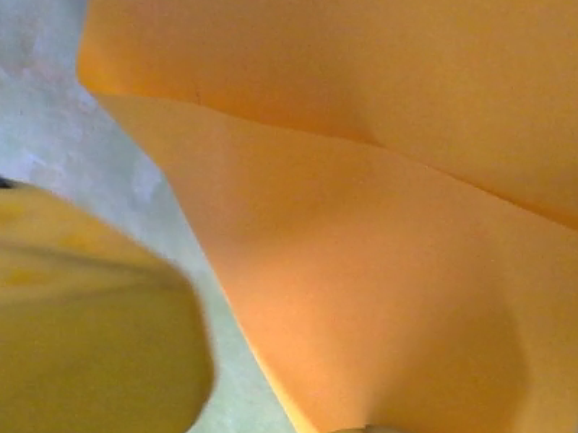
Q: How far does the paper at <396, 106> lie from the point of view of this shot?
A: It's roughly 0.07 meters from the lens.
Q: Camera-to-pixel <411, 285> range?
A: Around 0.08 meters.
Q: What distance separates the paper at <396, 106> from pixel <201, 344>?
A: Approximately 0.04 meters.
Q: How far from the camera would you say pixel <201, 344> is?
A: It's about 0.06 meters away.
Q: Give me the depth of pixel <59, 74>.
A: 0.13 meters.
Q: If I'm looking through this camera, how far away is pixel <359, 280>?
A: 0.08 meters, roughly.
